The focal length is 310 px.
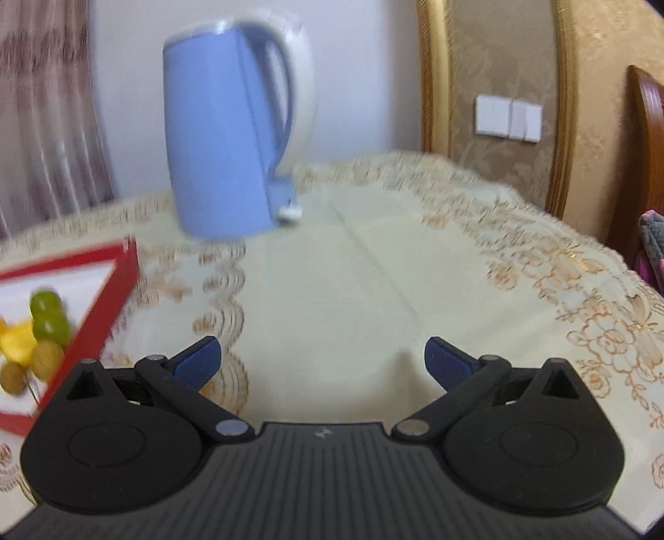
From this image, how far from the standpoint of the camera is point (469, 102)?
585 mm

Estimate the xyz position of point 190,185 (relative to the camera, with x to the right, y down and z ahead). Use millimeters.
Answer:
(-143, -87, 305)

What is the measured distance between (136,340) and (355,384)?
16.1 cm

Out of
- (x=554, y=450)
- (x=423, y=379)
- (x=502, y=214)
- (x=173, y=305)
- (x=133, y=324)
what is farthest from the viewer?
(x=502, y=214)

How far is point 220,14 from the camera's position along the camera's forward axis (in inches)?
26.86

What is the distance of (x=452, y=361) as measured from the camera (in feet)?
0.33

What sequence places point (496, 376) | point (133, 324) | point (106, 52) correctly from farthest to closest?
point (106, 52) > point (133, 324) > point (496, 376)

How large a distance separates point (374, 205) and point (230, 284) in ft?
0.68

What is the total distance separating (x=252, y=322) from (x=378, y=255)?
0.421 ft

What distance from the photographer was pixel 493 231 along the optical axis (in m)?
0.30

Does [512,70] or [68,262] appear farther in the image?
[512,70]

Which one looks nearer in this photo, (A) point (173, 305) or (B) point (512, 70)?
(A) point (173, 305)

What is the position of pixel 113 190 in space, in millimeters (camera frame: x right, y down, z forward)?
(-943, -338, 1128)

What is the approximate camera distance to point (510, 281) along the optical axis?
8.90 inches

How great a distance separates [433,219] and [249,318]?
0.766ft

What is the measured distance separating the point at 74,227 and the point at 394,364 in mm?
566

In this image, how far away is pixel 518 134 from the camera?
1.909 feet

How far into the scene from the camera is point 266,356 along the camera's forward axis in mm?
184

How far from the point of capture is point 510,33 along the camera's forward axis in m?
0.46

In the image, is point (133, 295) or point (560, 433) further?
point (133, 295)

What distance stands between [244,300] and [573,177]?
2.725 feet

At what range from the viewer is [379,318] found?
8.18 inches

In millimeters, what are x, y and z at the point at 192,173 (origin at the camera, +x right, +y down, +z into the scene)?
(-137, -97, 296)
